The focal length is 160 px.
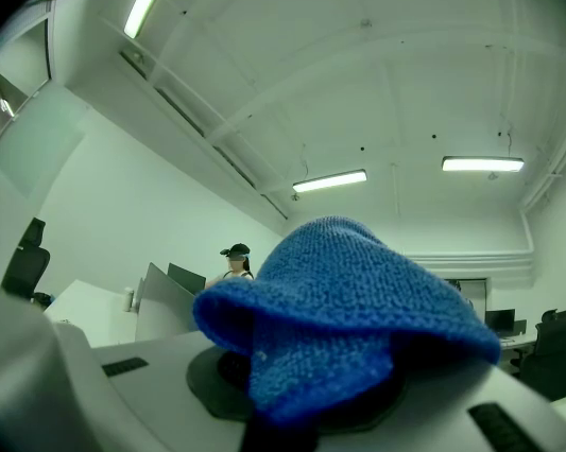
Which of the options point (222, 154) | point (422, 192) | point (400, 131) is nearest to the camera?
point (400, 131)

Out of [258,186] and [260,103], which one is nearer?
[260,103]

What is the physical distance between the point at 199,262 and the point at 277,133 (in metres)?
2.359

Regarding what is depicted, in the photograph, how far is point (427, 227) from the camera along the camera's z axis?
219.5 centimetres

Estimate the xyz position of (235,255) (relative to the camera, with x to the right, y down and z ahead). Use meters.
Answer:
(-0.449, 0.269, 1.466)

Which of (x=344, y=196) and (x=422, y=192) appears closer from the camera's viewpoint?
(x=422, y=192)

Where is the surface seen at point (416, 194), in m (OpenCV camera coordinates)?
(2.401, -0.615, 2.323)

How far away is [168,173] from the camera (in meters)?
2.062

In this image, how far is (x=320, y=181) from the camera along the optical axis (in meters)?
2.298

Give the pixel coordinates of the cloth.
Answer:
(348, 308)

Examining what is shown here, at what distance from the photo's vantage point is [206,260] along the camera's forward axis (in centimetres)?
240.1

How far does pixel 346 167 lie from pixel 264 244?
2.259m

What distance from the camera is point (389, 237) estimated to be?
2598mm

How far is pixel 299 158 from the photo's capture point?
276.0 cm

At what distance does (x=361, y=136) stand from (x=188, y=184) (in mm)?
2672

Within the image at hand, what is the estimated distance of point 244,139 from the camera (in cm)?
219.5

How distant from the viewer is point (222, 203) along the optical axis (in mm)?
2791

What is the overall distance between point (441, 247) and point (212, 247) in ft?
12.602
